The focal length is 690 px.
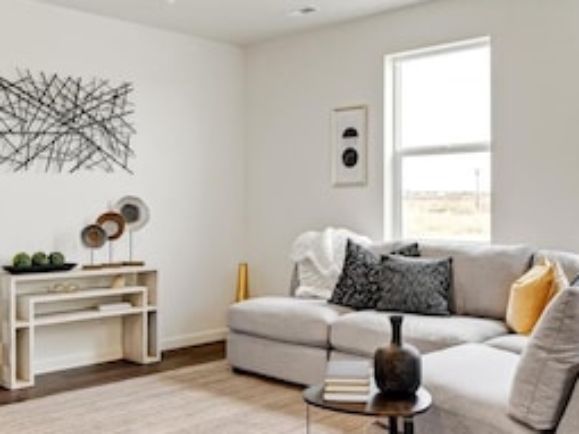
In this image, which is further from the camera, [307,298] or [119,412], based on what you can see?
[307,298]

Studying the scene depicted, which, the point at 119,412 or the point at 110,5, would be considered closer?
the point at 119,412

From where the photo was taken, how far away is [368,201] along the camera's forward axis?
5.26 m

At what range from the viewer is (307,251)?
5.03 m

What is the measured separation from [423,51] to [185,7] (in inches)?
68.2

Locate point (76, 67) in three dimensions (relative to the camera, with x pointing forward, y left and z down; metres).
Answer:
(4.98, 1.56, -1.09)

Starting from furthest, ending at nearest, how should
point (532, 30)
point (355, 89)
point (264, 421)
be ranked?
1. point (355, 89)
2. point (532, 30)
3. point (264, 421)

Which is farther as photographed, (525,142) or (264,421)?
(525,142)

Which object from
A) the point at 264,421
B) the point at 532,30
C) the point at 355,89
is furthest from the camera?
the point at 355,89

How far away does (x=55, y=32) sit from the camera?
15.9 feet

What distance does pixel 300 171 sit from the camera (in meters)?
5.73

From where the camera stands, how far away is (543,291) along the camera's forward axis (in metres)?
3.69

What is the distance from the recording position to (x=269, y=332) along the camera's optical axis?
4.47m

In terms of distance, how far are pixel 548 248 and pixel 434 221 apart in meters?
0.89

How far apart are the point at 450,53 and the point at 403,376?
3.22 m

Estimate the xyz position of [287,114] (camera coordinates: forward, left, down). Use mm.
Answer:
(5830, 26, -864)

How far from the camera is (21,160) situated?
4714 mm

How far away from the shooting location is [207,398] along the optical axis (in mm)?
4098

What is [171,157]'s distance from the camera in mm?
5605

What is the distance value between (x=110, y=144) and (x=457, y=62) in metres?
2.60

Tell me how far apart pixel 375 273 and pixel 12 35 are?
292 cm

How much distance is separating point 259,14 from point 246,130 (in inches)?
50.7

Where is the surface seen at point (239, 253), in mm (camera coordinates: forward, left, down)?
(6155, 452, 321)
